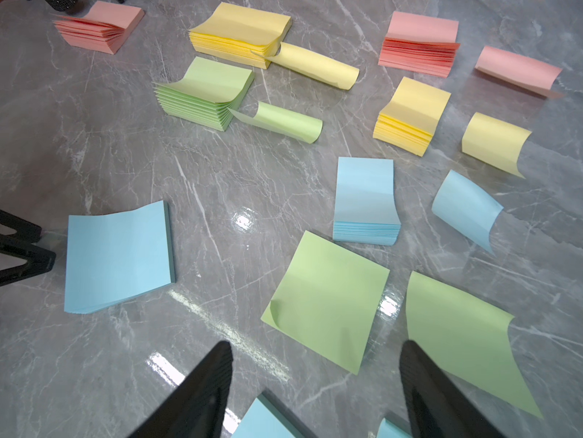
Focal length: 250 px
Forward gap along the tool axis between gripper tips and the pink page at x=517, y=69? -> 22.8 cm
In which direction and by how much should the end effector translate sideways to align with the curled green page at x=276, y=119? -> 4.3 cm left
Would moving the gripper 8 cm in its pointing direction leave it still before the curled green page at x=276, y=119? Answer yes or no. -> yes
